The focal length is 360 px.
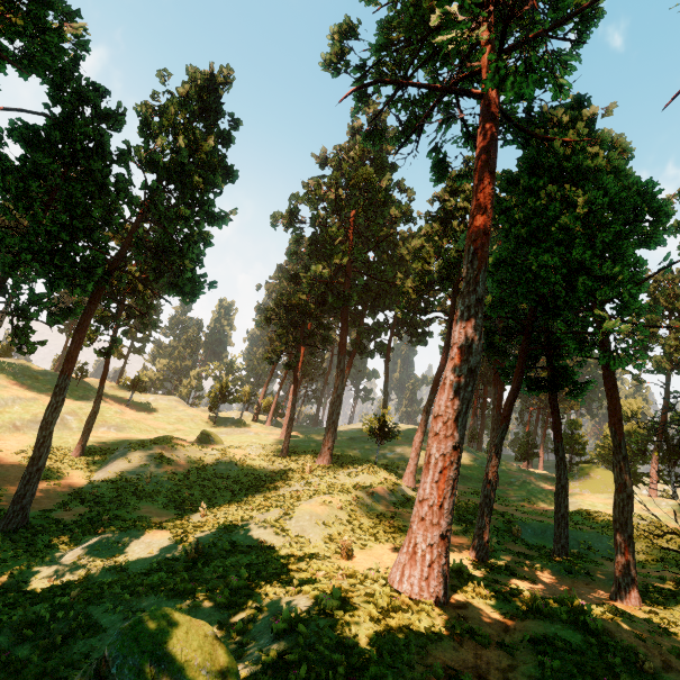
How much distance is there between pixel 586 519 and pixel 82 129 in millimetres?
42646

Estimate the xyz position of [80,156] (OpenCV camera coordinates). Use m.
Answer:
(-13.36, -9.41, 18.15)

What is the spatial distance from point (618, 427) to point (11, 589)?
78.7 feet

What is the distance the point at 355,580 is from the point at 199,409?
206 ft

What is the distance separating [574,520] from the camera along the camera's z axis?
28057 millimetres

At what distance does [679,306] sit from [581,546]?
38115 mm

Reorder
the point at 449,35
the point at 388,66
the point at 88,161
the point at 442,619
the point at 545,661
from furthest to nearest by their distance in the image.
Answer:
the point at 388,66 → the point at 88,161 → the point at 449,35 → the point at 442,619 → the point at 545,661

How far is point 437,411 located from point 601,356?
7.90 metres

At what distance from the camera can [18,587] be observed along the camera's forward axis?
43.4ft

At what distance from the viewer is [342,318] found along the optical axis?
35989 mm

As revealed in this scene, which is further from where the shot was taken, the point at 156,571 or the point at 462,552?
the point at 462,552

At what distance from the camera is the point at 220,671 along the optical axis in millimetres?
6176

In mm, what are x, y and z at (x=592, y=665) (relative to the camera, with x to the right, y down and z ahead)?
(5347, 6905, 7789)

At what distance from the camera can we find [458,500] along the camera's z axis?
2900 cm

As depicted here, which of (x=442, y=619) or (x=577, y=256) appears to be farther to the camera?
(x=577, y=256)

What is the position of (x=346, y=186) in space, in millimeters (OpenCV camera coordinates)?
(599, -14395, 33523)

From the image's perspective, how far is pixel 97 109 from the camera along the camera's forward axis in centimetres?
1881

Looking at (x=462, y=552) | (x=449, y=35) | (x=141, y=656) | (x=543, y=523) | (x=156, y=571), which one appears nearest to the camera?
(x=141, y=656)

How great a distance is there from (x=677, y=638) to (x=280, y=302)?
3246 cm

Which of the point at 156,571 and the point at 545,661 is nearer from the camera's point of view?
the point at 545,661

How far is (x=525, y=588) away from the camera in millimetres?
13569

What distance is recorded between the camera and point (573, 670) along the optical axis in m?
7.61

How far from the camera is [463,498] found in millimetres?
31486
